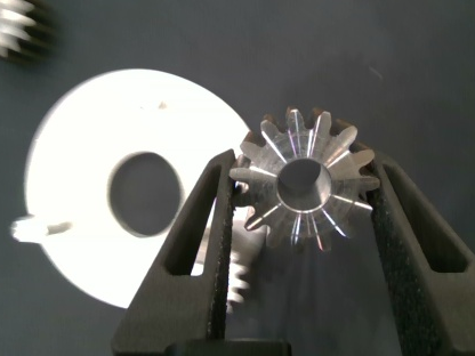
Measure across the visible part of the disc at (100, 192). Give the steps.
True span ≈ 13.2 cm
Opposite edges: (51, 260), (183, 78)
Span in pixels = √((183 − 51)² + (260 − 78)²) = 225 px
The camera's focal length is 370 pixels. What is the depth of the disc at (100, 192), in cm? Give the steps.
Distance from the camera = focal length × true span / span in pixels = 370 × 13.2 / 225 = 21.7 cm
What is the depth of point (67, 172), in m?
0.213
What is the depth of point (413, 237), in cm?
8.6
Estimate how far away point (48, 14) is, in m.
0.211
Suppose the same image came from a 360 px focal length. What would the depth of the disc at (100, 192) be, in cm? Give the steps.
Distance from the camera = focal length × true span / span in pixels = 360 × 13.2 / 225 = 21.1 cm
